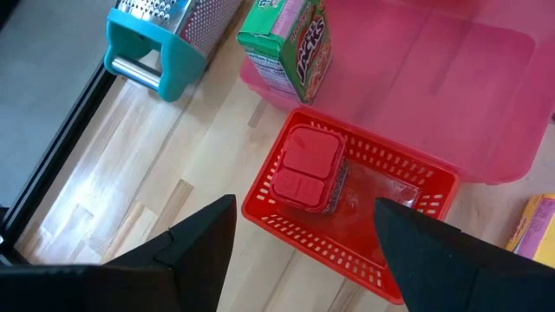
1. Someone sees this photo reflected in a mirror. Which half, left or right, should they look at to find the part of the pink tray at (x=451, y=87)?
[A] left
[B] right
[A]
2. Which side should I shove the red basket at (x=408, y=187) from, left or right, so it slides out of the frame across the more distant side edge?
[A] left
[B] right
[B]
